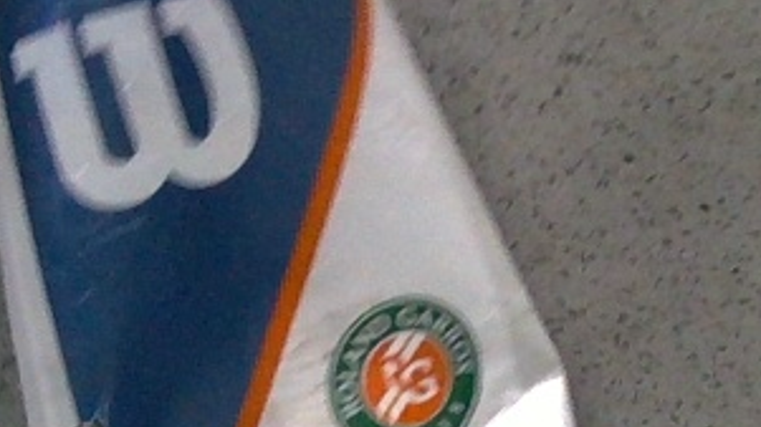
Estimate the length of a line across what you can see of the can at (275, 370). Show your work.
Real size ≈ 8.7 cm
Opposite edges: (28, 423), (535, 315)
Size in pixels = √((535 − 28)² + (423 − 315)²) = 518 px
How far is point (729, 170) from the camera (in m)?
0.28
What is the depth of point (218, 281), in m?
0.15
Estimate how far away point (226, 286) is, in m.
0.15
